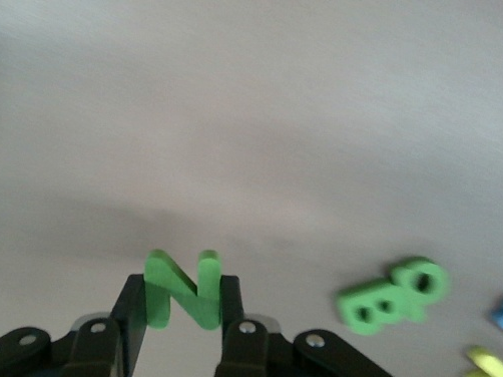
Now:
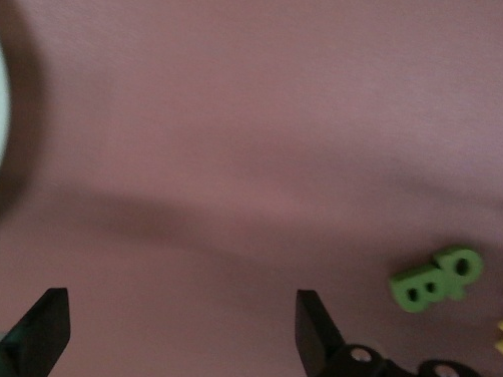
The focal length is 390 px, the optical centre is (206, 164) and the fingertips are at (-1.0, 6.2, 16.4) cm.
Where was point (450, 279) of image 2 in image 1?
[409, 297]
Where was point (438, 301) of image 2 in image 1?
[394, 323]
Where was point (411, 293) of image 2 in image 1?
[363, 313]
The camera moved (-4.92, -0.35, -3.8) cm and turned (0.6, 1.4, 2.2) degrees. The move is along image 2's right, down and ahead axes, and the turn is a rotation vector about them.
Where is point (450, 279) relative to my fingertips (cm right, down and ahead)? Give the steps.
In image 1: (409, 297)
Lens distortion: small
Without the rotation = (409, 297) rotated by (-0.6, -1.4, -2.2) degrees = (403, 292)
Disparity in x = 403 − 450 = -47 px
Pixels from centre = 403 − 206 = 197 px
Depth = (focal length × move right − pixels from centre × move ahead) ÷ disparity = (390 × (-4.92) − 197 × (-3.8)) ÷ (-47) = (-1918.8 − (-748.6)) ÷ (-47) = -1170.2 ÷ (-47) = 24.9 cm
Right of the camera ≈ 15.8 cm
Down from the camera ≈ 7.4 cm
From the fingertips = (right, down, depth) − fingertips = (15.8, 7.4, 24.9) − (-1.0, 6.2, 16.4) = (16.8, 1.2, 8.5) cm
If I closed now, would that point be between the fingertips? no
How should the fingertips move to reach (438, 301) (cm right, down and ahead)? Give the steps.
In image 1: (394, 323)
Lens distortion: small
Without the rotation = (394, 323) rotated by (-0.6, -1.4, -2.2) degrees = (389, 319)
Disparity in x = 389 − 438 = -49 px
Pixels from centre = 389 − 206 = 183 px
Depth = (focal length × move right − pixels from centre × move ahead) ÷ disparity = (390 × (-4.92) − 183 × (-3.8)) ÷ (-49) = (-1918.8 − (-695.4)) ÷ (-49) = -1223.4 ÷ (-49) = 25.0 cm
Right of the camera ≈ 15.1 cm
Down from the camera ≈ 8.8 cm
From the fingertips = (right, down, depth) − fingertips = (15.1, 8.8, 25.0) − (-1.0, 6.2, 16.4) = (16.1, 2.6, 8.6) cm
If I closed now, would that point be between the fingertips? no
